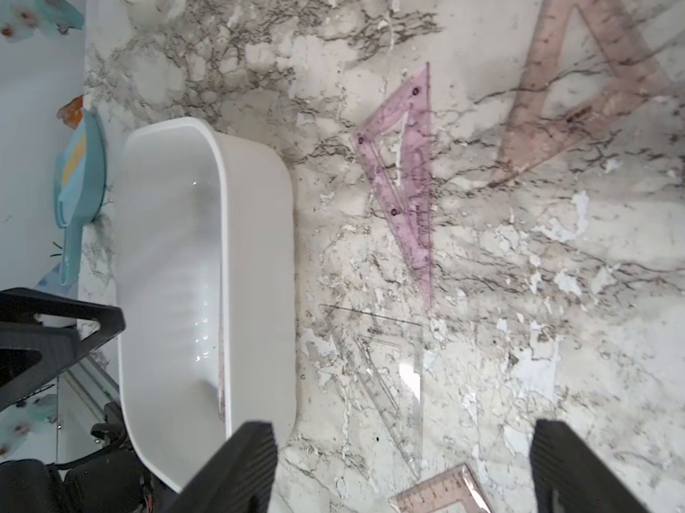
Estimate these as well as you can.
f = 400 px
Vertical direction in the photo, the purple set square seen at (406, 188) to the tall pink set square seen at (579, 70): up.
The horizontal direction the tall pink set square seen at (579, 70) must move in the image to reach the purple set square seen at (406, 188) is left.
